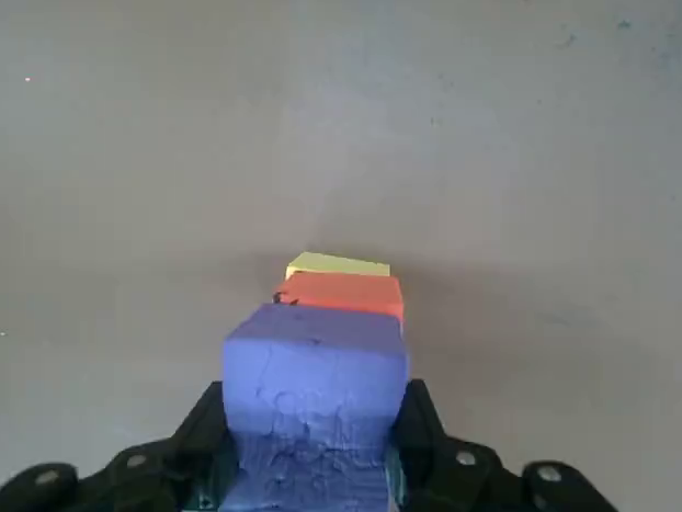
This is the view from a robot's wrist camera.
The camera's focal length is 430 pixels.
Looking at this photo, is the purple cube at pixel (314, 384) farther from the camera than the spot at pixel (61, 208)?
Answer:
no
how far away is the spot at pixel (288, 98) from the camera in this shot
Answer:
289mm
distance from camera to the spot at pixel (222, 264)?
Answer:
312mm
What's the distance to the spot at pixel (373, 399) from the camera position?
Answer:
112mm
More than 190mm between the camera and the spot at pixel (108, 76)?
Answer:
yes
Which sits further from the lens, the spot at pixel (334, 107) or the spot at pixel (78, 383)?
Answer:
the spot at pixel (78, 383)
